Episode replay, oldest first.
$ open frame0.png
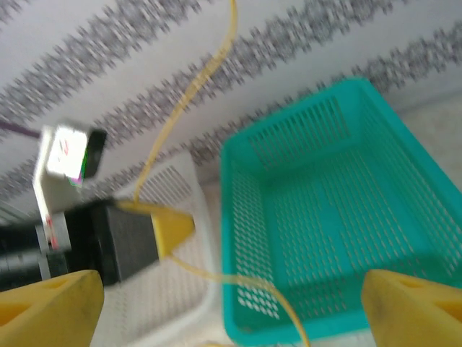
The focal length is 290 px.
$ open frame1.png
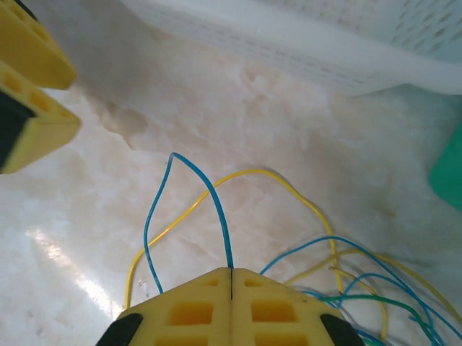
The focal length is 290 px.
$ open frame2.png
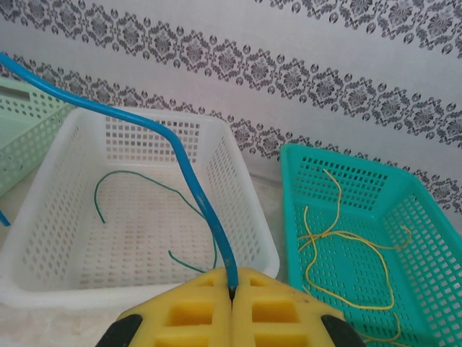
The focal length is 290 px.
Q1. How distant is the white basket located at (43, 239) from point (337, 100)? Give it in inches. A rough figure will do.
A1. approx 19 inches

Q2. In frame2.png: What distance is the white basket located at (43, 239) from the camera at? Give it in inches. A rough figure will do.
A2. The white basket located at (43, 239) sits about 12 inches away.

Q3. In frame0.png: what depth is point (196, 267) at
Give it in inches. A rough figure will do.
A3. 20 inches, roughly.

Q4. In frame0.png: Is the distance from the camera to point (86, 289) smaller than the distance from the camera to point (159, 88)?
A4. yes

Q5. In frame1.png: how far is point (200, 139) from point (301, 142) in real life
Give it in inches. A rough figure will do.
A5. Just about 3 inches.

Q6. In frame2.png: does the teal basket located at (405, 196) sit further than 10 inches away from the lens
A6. yes

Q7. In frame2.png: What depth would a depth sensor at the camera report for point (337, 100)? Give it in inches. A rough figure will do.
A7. Close to 20 inches.

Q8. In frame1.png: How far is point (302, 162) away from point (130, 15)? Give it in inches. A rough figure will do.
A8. Around 7 inches.

